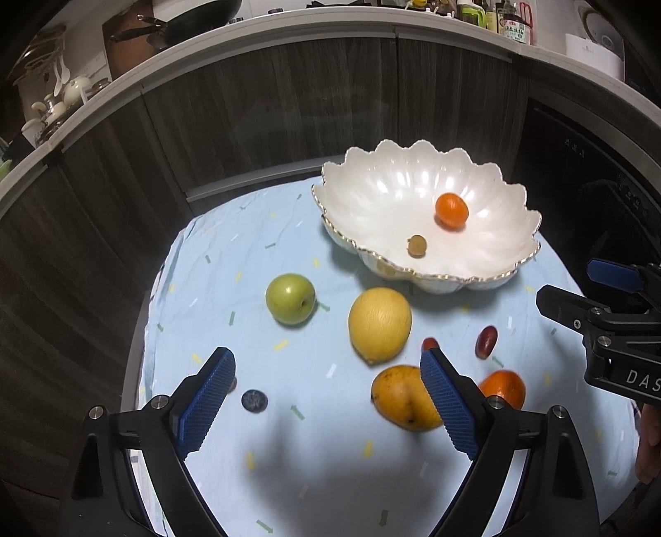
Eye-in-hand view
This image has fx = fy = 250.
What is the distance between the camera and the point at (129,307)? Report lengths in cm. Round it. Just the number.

73

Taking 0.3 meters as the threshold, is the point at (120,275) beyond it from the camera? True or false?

true

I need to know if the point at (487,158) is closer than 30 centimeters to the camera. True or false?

false

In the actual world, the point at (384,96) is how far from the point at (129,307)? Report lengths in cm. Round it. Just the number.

105

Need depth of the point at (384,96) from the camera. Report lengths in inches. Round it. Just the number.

19

